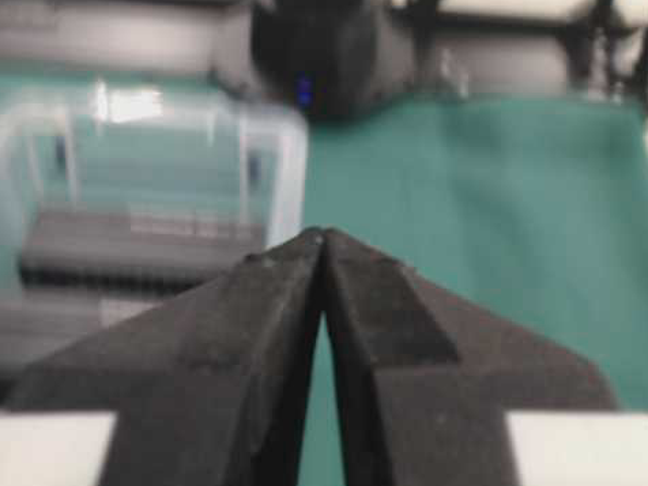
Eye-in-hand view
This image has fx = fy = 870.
From where the picture was taken, point 275,110 is about 29.1 inches away.
From where the picture was taken, point 347,203 is about 27.1 inches away.
From where the picture was taken, point 153,203 is about 22.6 inches away.
